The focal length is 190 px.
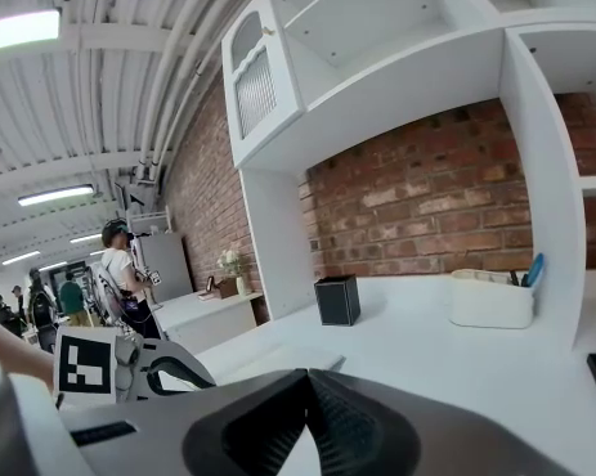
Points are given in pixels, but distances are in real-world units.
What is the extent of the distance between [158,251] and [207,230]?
0.858 metres

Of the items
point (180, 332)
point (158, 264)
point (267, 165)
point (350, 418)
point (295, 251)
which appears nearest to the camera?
point (350, 418)

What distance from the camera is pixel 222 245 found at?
1.509 meters

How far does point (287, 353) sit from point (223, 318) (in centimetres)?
74.9

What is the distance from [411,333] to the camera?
0.329m

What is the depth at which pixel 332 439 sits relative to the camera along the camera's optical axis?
2.38 inches

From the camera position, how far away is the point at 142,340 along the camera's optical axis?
0.184 m

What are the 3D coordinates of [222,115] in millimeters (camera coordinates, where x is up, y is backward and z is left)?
(899, -1300, 541)

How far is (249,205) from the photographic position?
0.606 metres

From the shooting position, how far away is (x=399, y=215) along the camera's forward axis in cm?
56.6

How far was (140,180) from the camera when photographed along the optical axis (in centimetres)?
246.8

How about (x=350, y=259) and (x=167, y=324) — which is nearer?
(x=350, y=259)

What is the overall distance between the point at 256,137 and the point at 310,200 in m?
0.369

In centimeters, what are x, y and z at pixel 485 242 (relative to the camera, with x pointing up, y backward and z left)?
(1.1, -39.3, -49.2)

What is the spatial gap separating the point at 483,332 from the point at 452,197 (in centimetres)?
36.1

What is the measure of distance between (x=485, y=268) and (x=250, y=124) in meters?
0.766

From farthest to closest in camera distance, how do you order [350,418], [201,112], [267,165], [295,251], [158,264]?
[158,264] → [201,112] → [295,251] → [267,165] → [350,418]

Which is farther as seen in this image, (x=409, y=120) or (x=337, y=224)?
(x=337, y=224)

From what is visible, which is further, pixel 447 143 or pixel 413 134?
pixel 413 134

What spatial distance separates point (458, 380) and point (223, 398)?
0.301m

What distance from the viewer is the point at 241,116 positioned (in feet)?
1.882

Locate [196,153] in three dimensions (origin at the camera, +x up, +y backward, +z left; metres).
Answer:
(0.812, -1.710, 0.940)

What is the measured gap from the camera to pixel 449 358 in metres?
0.221
